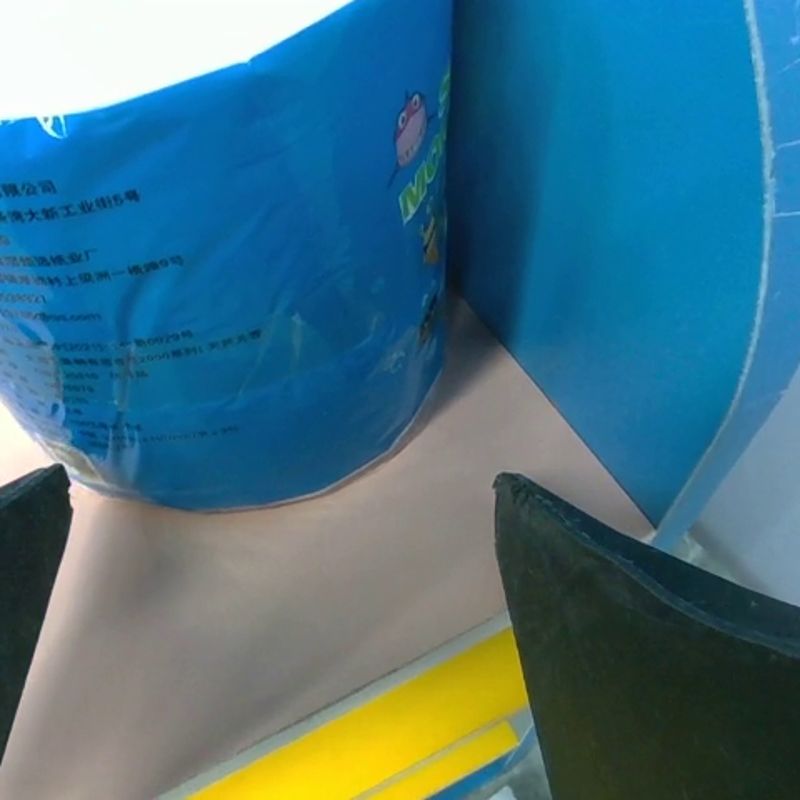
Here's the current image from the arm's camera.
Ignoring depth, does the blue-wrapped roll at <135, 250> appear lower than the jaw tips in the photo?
No.
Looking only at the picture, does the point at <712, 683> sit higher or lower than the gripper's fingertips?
The point at <712, 683> is lower in the picture.
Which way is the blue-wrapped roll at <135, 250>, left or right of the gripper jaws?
Going by the photo, left.
